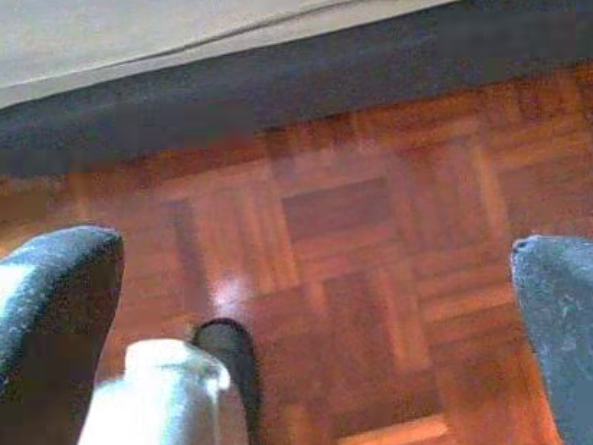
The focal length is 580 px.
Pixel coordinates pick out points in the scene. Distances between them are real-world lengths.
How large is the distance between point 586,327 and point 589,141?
0.703 meters

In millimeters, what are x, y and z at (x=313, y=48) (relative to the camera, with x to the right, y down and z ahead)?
(13, -130, 430)

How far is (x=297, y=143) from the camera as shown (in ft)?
2.215

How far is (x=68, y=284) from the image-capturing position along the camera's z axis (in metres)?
0.075

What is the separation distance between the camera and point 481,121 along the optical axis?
688 mm

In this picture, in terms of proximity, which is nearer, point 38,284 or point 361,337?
point 38,284

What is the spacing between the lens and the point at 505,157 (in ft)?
2.258

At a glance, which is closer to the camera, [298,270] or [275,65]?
[275,65]

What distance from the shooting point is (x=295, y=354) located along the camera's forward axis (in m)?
0.674

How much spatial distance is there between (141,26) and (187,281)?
0.381 metres

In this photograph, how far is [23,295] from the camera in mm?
68

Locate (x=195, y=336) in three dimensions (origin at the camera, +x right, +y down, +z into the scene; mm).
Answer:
(-114, 129, 656)

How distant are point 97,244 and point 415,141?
2.063 ft

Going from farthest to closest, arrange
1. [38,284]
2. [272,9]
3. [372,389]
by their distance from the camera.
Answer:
[372,389] > [272,9] > [38,284]

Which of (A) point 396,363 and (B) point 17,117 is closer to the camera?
(B) point 17,117

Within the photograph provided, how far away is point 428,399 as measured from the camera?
0.673 meters

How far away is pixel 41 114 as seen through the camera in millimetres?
431

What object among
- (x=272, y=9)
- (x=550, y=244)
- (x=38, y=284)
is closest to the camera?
(x=38, y=284)

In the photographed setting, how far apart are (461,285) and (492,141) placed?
17.6 centimetres

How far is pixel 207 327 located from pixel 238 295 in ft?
0.162

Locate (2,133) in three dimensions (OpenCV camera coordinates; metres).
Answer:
(-0.228, -0.069, 0.446)

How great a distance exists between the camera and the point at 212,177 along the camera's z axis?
26.45 inches

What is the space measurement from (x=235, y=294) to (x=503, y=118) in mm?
380
